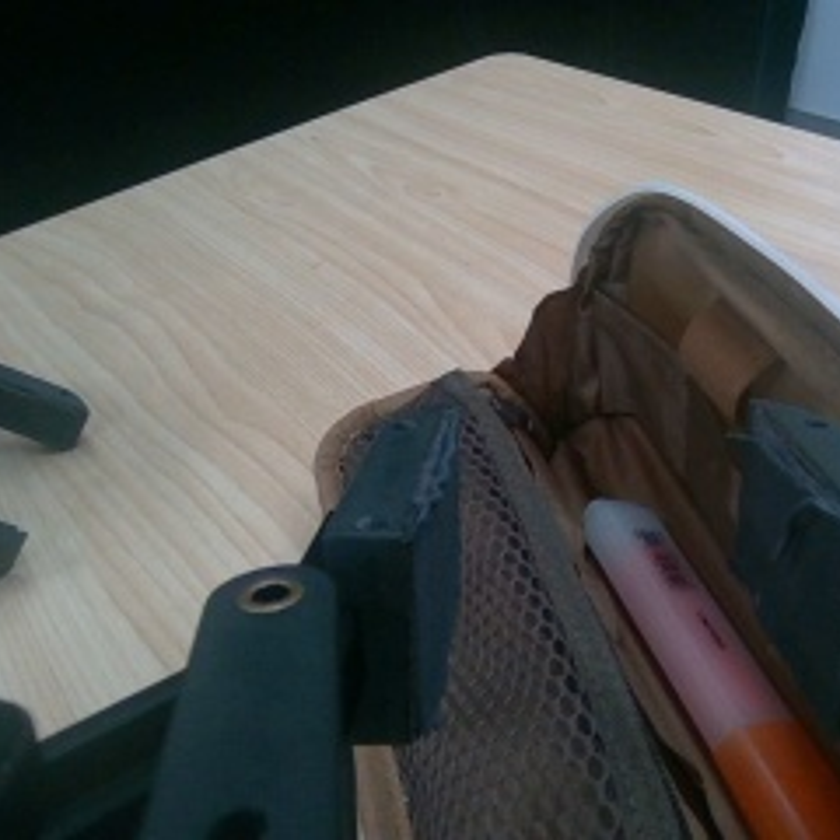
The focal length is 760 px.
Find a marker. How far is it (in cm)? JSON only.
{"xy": [789, 796], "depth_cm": 16.3}
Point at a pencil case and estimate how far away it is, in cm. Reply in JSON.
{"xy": [691, 330], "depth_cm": 18.2}
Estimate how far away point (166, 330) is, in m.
0.358
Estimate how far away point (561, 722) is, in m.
0.141
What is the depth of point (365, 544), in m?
0.072
